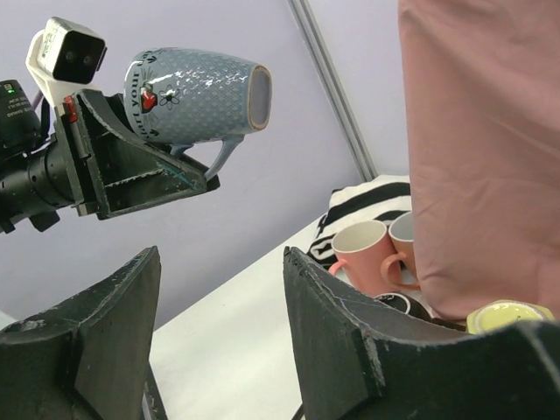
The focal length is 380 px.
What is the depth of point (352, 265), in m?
0.528
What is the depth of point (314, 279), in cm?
10.6
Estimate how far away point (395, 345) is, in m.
0.053
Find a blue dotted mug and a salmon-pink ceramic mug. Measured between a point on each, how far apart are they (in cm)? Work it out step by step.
Blue dotted mug: pixel (197, 92), depth ≈ 23.8 cm
Salmon-pink ceramic mug: pixel (374, 249), depth ≈ 50.8 cm
Offset in the image plane ≈ 25.4 cm
Depth offset = 50.8 - 23.8 = 27.0 cm
Distance = sqrt(offset in the image plane^2 + depth offset^2) = sqrt(25.4^2 + 27.0^2) = 37.1 cm
